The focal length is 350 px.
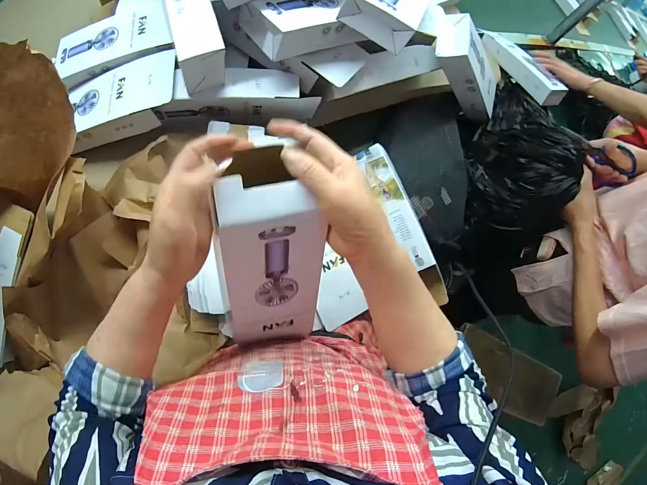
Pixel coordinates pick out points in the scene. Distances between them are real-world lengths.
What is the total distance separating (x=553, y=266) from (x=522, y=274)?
6.9 cm

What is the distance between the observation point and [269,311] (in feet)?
1.211

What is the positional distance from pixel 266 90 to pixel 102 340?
0.363m

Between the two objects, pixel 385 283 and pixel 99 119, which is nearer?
pixel 385 283

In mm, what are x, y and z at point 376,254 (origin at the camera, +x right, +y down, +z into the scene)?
(46, 10, 294)

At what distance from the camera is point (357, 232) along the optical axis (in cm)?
28.5

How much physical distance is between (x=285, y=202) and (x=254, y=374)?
165 mm

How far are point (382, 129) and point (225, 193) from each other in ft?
1.397

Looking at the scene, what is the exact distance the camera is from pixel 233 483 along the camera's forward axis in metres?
0.184

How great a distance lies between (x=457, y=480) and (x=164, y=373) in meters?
0.401

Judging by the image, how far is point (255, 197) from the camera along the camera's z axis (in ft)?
0.856

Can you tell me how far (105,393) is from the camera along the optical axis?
0.243 m

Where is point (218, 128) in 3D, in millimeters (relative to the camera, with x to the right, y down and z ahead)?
(-143, -157, 438)

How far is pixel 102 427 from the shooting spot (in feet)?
0.744

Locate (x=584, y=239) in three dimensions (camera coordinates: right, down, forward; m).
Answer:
(0.390, -0.008, 0.406)

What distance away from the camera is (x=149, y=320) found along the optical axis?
0.820 ft

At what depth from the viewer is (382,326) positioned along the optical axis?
340 millimetres

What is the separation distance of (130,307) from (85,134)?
33.8 centimetres

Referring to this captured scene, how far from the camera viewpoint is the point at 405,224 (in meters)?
0.473

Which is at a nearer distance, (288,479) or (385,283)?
(288,479)

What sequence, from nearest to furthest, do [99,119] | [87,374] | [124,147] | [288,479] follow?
[288,479], [87,374], [99,119], [124,147]

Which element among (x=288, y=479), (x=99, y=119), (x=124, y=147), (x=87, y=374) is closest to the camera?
(x=288, y=479)
